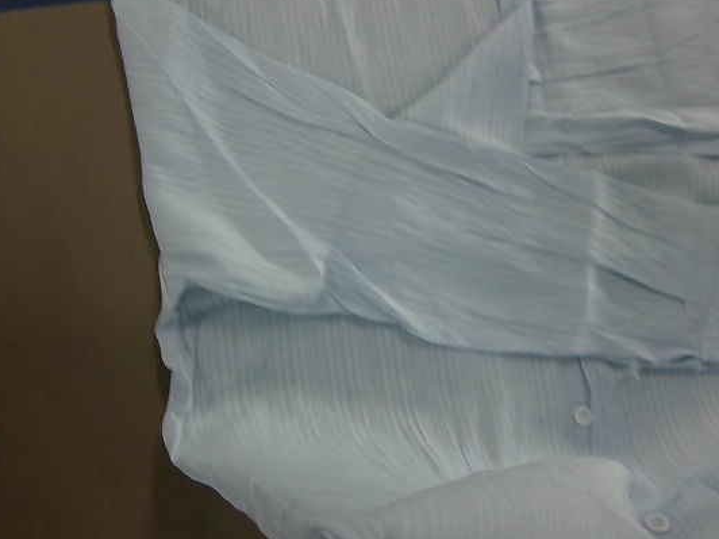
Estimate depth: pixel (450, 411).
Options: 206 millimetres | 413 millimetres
413 millimetres
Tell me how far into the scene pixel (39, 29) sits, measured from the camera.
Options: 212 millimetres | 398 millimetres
398 millimetres
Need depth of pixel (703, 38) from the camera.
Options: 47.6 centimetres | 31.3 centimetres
47.6 centimetres
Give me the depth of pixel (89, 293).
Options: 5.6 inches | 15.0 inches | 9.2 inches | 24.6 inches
15.0 inches
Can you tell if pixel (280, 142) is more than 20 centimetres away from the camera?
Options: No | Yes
Yes
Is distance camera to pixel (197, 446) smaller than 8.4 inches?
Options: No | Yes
No
